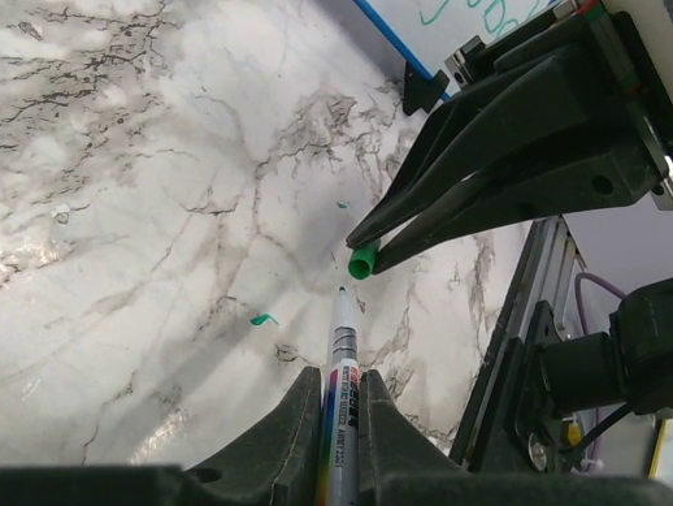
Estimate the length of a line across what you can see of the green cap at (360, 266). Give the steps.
Physical size ≈ 1.6 cm
Opposite edges: (357, 279), (366, 245)
Size in the image = sqrt((366 - 357)^2 + (279 - 245)^2) = 35 px
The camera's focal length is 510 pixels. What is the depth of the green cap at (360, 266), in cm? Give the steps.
Depth = focal length * physical size / size in the image = 510 * 1.6 / 35 = 23.3 cm
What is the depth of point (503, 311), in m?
0.452
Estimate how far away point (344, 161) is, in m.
0.312
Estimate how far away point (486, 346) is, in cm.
39.9
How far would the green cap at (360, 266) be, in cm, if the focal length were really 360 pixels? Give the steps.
Depth = focal length * physical size / size in the image = 360 * 1.6 / 35 = 16.5 cm
